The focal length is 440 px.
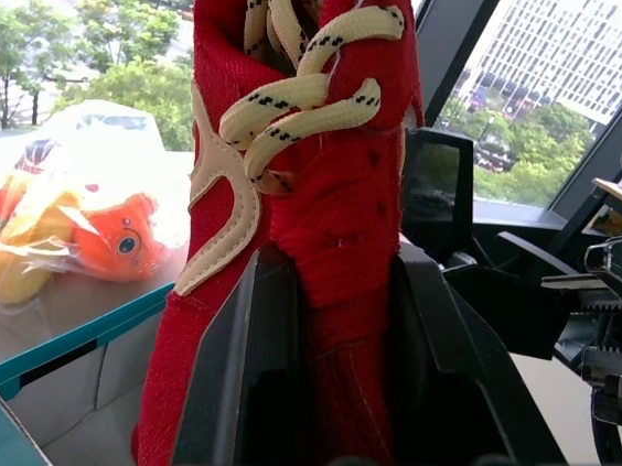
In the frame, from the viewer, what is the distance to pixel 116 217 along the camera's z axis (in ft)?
1.191

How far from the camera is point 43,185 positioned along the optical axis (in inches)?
14.29

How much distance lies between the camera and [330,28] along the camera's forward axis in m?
0.071

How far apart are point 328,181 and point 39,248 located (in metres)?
0.321

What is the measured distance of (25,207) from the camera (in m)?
0.339

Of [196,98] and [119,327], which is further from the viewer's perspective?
[119,327]

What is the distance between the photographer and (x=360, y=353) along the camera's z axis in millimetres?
69

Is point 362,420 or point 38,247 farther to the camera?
point 38,247

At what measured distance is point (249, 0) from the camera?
3.90 inches

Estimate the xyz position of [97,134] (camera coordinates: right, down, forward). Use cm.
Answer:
(-23.0, -10.6, 46.0)

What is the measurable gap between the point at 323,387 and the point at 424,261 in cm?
2.8

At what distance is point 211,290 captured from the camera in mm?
106

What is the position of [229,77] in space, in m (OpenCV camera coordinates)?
(-0.019, -0.036, 0.099)

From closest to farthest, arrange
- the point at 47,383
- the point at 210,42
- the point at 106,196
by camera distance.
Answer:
the point at 210,42 < the point at 47,383 < the point at 106,196

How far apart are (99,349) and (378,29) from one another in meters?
0.285

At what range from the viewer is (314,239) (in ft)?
0.247

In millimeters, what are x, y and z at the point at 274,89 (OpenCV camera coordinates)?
(-6, -24, 73)

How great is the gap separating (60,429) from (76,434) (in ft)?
0.038

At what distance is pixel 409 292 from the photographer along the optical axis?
0.071 meters

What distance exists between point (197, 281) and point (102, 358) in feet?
0.737

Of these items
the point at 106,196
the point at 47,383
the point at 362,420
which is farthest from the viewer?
the point at 106,196

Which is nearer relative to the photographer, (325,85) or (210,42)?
(325,85)
